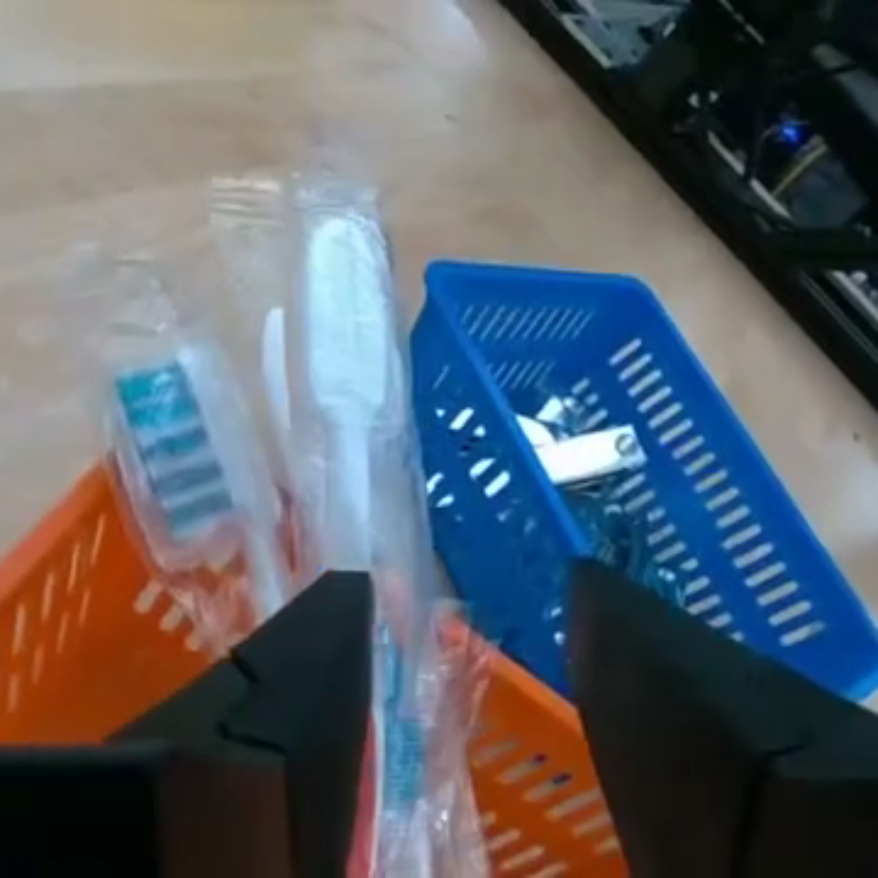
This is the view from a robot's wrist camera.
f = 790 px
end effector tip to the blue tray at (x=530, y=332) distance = 17.9 cm
